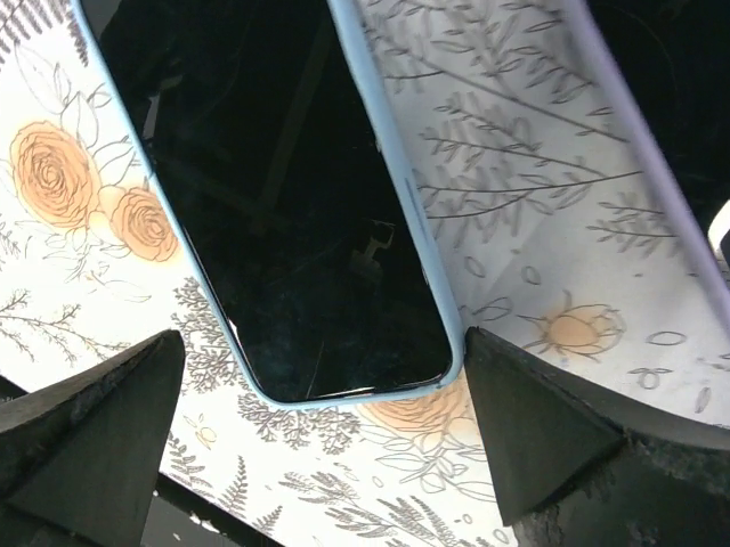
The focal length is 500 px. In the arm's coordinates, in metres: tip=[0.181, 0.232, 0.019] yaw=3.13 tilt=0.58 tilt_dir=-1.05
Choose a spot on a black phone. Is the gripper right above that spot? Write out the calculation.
Black phone: at (230, 74)
Where the gripper would land: (324, 336)
Offset right in the image ≈ -0.025 m
Offset up in the image ≈ 0.075 m
Image right, in the arm's axes = (cos(yaw), sin(yaw)) = (cos(3.13), sin(3.13)) = (-1.000, 0.012)
Image up, in the arm's axes = (-sin(yaw), cos(yaw)) = (-0.012, -1.000)
Move = offset right × image right + offset up × image up = -0.025 × (-1.000, 0.012) + 0.075 × (-0.012, -1.000) = (0.024, -0.075) m
Goal = tip + move = (0.181, 0.232) + (0.024, -0.075) = (0.205, 0.157) m
Length of the move = √(0.024² + (-0.075)²) = 0.079 m
Lined up (within 0.02 m)? 0.079 ≥ 0.02, so no
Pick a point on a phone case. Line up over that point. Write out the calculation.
Phone case: at (349, 27)
Where the gripper would land: (324, 336)
Offset right in the image ≈ 0.006 m
Offset up in the image ≈ 0.085 m
Image right, in the arm's axes = (cos(yaw), sin(yaw)) = (cos(3.13), sin(3.13)) = (-1.000, 0.012)
Image up, in the arm's axes = (-sin(yaw), cos(yaw)) = (-0.012, -1.000)
Move = offset right × image right + offset up × image up = 0.006 × (-1.000, 0.012) + 0.085 × (-0.012, -1.000) = (-0.007, -0.085) m
Goal = tip + move = (0.181, 0.232) + (-0.007, -0.085) = (0.174, 0.147) m
Length of the move = √((-0.007)² + (-0.085)²) = 0.085 m
Lined up already (within 0.02 m)? 0.085 ≥ 0.02, so no
